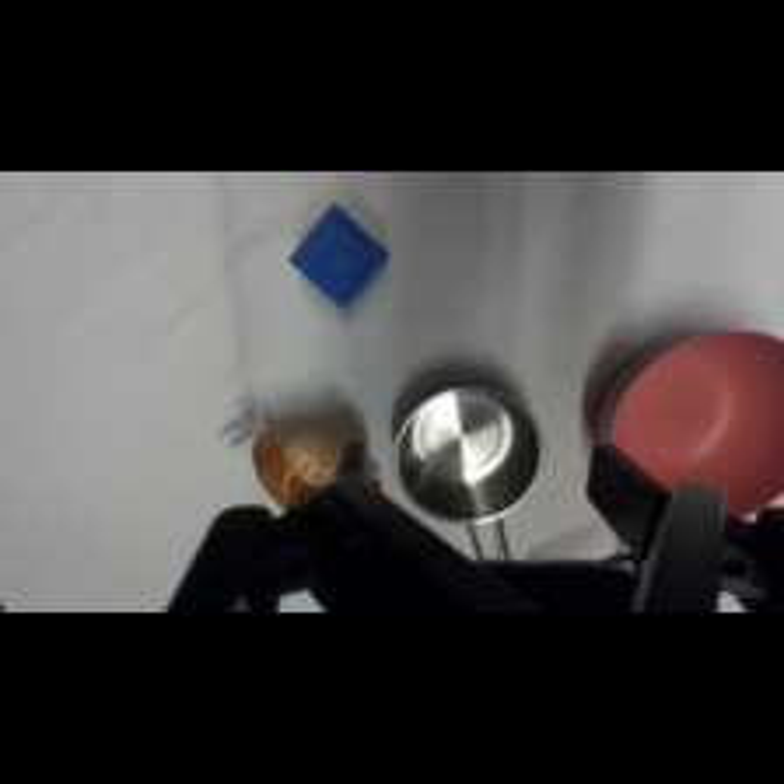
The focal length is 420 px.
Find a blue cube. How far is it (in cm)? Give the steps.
Pixel: (337, 253)
Opposite edges: (312, 232), (366, 282)
Apparent size = sqrt((366 - 312)**2 + (282 - 232)**2) = 74 px
Actual size ~ 5.5 cm
Distance from the camera = focal length * actual size / apparent size = 420 * 5.5 / 74 = 31.2 cm
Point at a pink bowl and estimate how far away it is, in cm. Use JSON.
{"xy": [701, 421], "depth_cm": 40.2}
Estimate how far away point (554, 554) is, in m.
0.453
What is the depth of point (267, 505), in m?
0.445
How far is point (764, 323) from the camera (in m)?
0.381
